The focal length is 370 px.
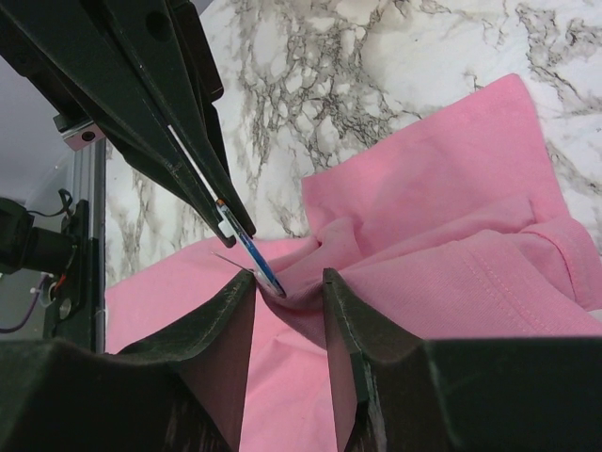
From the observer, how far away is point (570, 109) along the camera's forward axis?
0.225 meters

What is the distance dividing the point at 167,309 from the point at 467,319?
332 mm

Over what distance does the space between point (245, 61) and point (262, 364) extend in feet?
1.181

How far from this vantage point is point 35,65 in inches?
5.36

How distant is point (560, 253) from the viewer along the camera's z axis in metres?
0.177

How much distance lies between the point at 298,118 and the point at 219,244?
15.0cm

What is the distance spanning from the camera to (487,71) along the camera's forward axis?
0.870 ft

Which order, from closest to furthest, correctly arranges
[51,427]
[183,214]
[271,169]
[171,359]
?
[51,427], [171,359], [271,169], [183,214]

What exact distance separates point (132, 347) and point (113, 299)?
45.4 cm

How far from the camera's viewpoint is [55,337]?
52.8 cm

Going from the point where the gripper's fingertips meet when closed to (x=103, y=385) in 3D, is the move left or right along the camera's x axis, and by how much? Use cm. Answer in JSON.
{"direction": "left", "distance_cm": 1.7}

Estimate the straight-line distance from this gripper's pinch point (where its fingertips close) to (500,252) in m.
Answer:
0.095

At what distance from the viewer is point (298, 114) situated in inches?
14.60

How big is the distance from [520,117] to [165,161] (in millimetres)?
226

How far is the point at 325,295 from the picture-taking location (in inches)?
4.96

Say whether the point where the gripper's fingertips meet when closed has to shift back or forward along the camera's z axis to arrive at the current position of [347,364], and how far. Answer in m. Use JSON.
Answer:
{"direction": "back", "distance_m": 0.081}

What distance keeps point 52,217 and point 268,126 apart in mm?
529

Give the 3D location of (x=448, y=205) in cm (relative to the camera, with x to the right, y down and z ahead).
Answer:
(9.8, -1.5, 25.0)

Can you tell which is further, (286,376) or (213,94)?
(286,376)

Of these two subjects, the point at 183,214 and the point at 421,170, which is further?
the point at 183,214

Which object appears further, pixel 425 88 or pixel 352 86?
pixel 352 86

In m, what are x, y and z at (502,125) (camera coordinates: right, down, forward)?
(0.134, -0.069, 0.246)

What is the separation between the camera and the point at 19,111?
0.663 metres

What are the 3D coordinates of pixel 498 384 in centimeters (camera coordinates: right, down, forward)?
(1.7, 1.3, 3.1)

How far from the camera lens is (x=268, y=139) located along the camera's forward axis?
0.386 meters

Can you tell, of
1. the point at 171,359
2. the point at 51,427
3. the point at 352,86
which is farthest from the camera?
the point at 352,86

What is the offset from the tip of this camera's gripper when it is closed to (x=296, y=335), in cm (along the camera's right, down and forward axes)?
(0.1, 6.4, 13.7)
